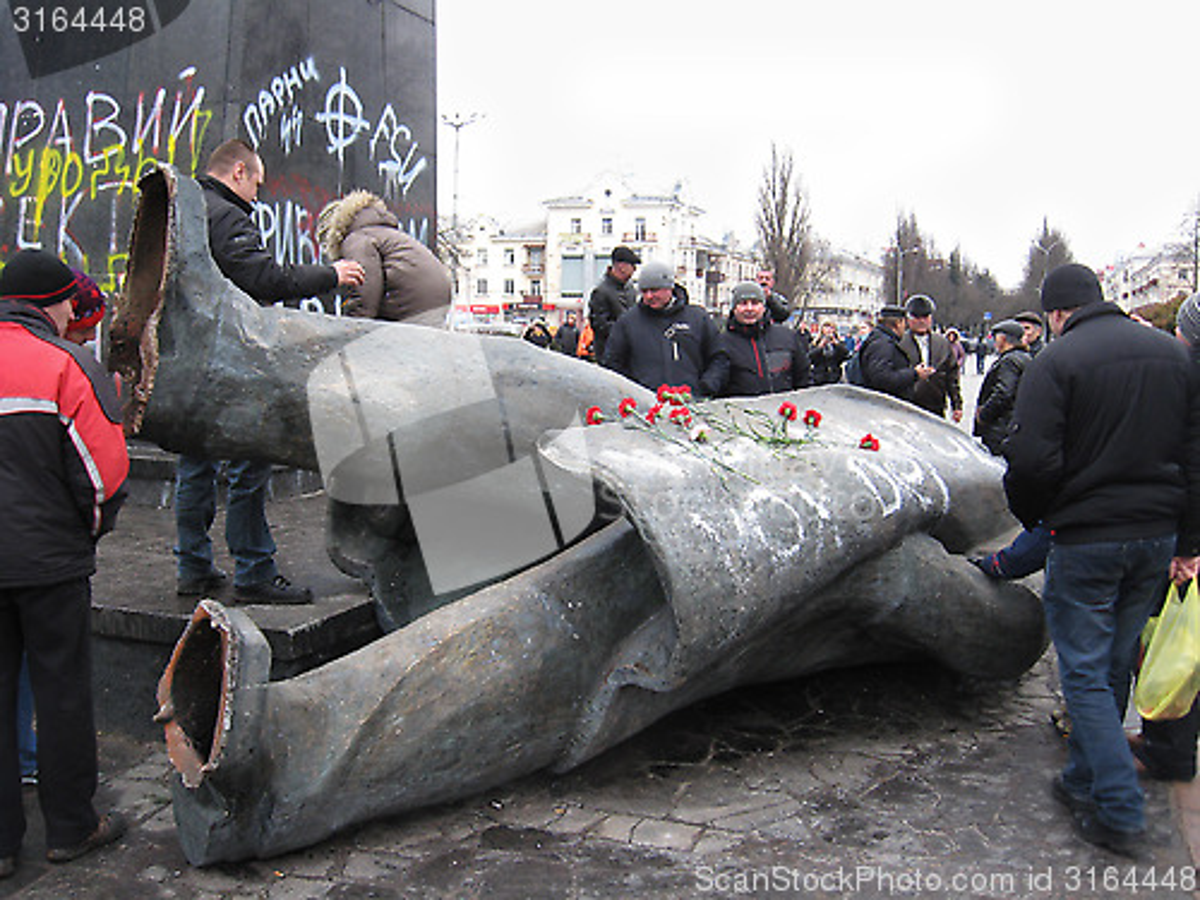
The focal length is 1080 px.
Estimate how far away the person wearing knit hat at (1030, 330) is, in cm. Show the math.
Endpoints: (1020, 312), (1038, 353)
Real size ≈ 34.4 cm
Size in the image = √((1038 - 1020)² + (353 - 312)²) = 45 px
Distance = focal length × real size / size in the image = 1080 × 34.4 / 45 = 825.6 cm
